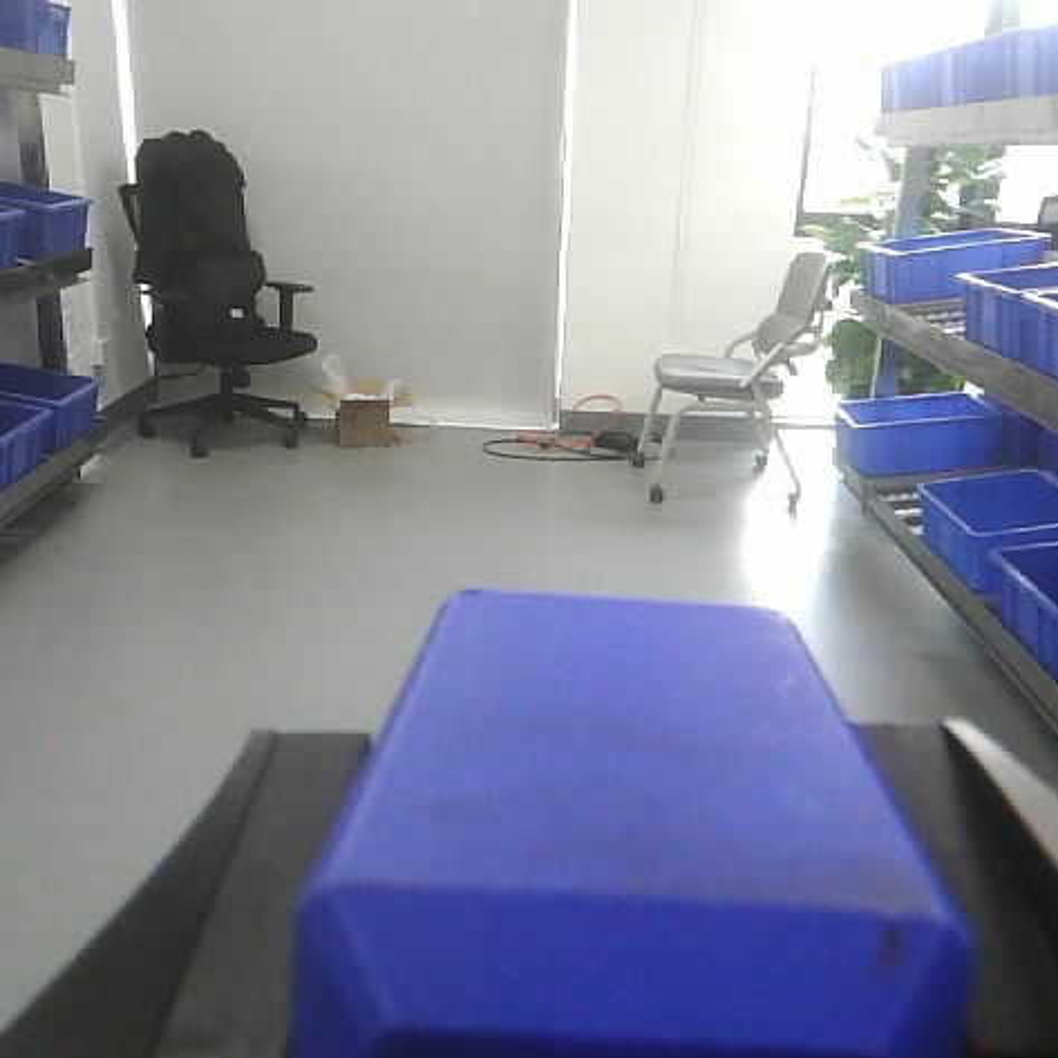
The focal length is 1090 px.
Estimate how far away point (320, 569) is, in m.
2.994
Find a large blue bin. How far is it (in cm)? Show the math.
Location: (620, 851)
Edge pixels: (332, 833), (909, 833)
Apparent size = 909 - 332 = 577 px
True size ≈ 3.8 cm
Depth = focal length * true size / apparent size = 1090 * 3.8 / 577 = 7.2 cm
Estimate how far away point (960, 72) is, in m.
2.650
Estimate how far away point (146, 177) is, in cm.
387.2
